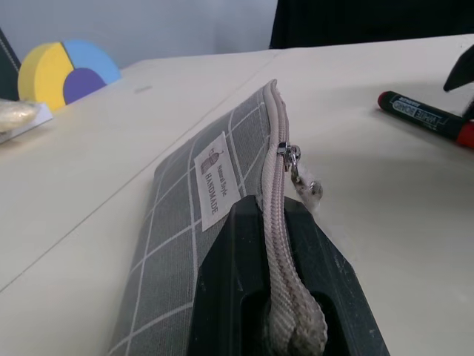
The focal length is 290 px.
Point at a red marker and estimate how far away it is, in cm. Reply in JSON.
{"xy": [448, 125], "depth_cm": 22.4}
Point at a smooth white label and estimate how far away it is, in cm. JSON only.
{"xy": [218, 188], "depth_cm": 13.6}
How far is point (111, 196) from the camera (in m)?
0.249
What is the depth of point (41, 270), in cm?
19.1
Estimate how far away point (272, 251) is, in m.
0.064
